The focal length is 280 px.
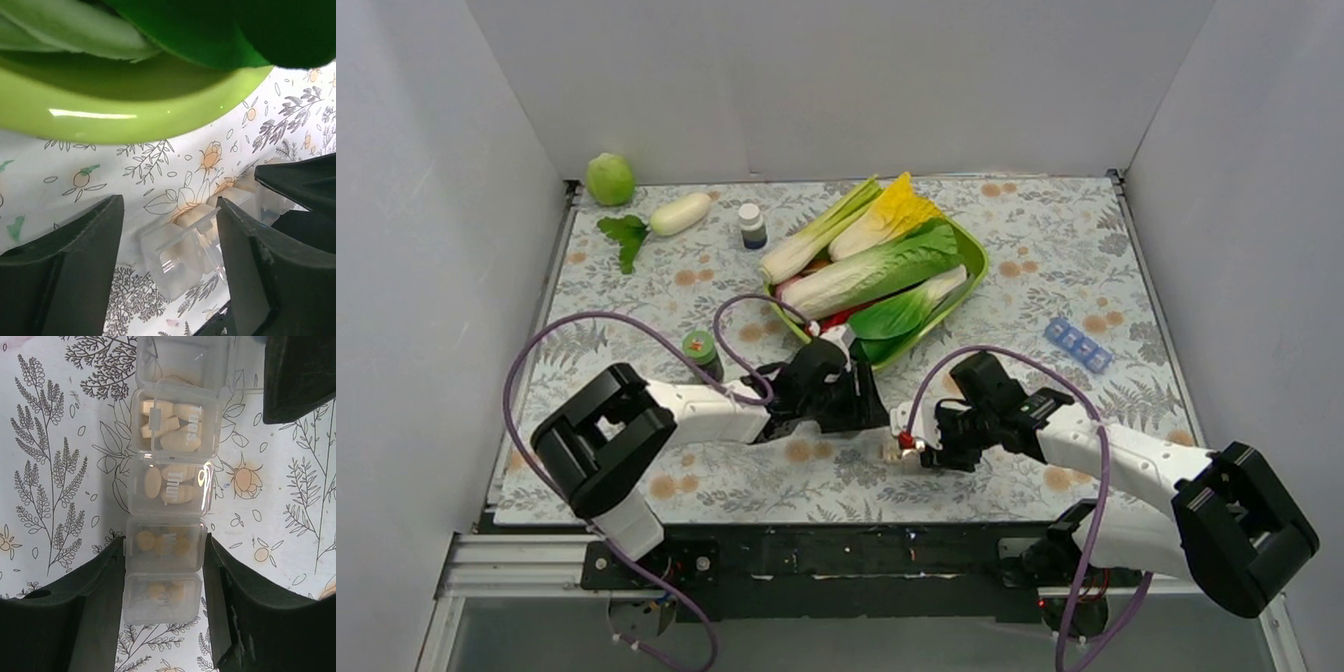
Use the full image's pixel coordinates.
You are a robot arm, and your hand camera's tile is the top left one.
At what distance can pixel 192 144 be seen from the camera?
17.5 cm

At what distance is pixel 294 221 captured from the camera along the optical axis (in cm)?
21.8

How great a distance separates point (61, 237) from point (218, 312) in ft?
0.723

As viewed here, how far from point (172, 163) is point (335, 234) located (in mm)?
136

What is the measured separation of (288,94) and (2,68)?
0.748 feet

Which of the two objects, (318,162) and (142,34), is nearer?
(142,34)

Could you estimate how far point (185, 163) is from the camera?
175 millimetres

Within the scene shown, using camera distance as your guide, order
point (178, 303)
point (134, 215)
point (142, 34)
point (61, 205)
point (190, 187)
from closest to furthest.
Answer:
point (142, 34)
point (61, 205)
point (134, 215)
point (190, 187)
point (178, 303)

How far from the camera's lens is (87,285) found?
0.091m

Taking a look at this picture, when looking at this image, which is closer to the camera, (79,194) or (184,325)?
(79,194)

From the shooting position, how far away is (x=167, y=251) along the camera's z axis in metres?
0.177

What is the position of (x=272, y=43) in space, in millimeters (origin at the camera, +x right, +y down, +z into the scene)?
(21, -24, 53)

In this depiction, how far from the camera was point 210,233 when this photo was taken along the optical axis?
0.184 m

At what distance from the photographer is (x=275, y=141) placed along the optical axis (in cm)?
23.2

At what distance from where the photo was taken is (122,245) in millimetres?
162

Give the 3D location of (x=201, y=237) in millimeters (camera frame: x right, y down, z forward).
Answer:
(22, 46, 179)

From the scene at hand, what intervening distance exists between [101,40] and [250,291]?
8.4cm
